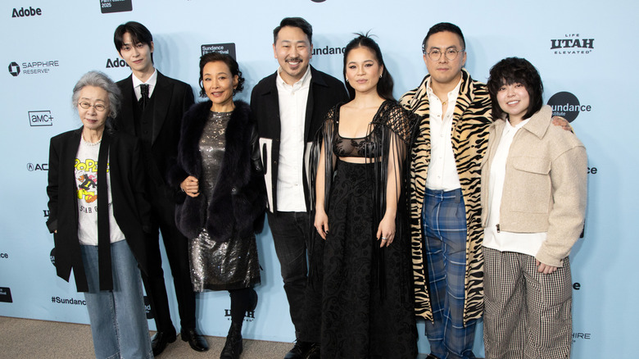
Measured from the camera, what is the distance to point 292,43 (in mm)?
2164

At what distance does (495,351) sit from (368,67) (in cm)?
160

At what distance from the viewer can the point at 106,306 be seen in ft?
7.09

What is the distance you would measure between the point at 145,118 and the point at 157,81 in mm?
264

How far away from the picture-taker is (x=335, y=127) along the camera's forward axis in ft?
6.68

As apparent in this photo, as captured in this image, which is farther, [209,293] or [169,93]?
[209,293]

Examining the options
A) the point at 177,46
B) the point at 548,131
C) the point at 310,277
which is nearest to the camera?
the point at 548,131

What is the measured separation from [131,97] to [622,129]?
300 cm

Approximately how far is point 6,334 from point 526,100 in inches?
156

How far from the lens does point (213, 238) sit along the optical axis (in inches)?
89.7

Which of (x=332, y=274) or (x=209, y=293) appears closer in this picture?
(x=332, y=274)

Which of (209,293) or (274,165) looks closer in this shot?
(274,165)

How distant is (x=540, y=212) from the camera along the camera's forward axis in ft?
6.04

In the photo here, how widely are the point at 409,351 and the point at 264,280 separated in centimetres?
123

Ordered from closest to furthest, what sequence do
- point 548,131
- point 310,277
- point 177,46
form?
1. point 548,131
2. point 310,277
3. point 177,46

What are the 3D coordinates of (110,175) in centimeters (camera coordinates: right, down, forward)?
(-109, -2, 204)

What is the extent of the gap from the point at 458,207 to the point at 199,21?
2.10 meters

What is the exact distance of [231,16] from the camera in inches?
105

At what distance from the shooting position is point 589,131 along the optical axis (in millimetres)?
2367

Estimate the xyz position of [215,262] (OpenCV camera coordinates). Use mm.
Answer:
(-623, 496, 2334)

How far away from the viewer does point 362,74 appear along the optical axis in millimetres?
1945

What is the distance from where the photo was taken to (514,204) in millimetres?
1862

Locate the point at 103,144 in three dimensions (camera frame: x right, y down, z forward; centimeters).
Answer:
(-113, -18, 205)
